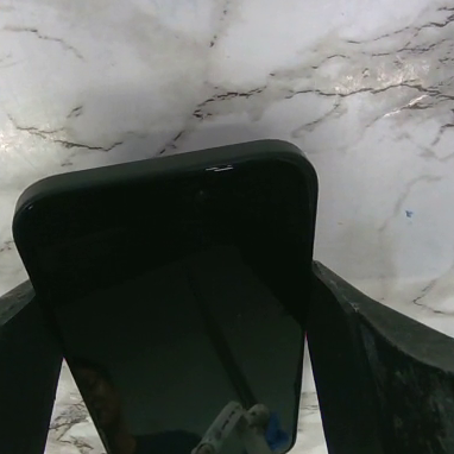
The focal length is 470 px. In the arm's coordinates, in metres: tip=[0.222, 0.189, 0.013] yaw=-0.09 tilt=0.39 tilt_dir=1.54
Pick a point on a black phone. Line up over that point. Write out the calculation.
Black phone: at (169, 269)
Where the gripper would land: (187, 273)
Gap right in the image ≈ -0.003 m
Gap up in the image ≈ 0.017 m
Image right, in the arm's axes = (cos(yaw), sin(yaw)) = (cos(-0.09), sin(-0.09)) = (0.996, -0.090)
Image up, in the arm's axes = (-sin(yaw), cos(yaw)) = (0.090, 0.996)
Move = gap right × image right + gap up × image up = -0.003 × (0.996, -0.090) + 0.017 × (0.090, 0.996) = (-0.001, 0.017) m
Target = tip + move = (0.222, 0.189) + (-0.001, 0.017) = (0.221, 0.206) m
Distance to move = √((-0.001)² + 0.017²) = 0.017 m
Lined up before the move (within 0.02 m)? 0.017 < 0.02, so yes
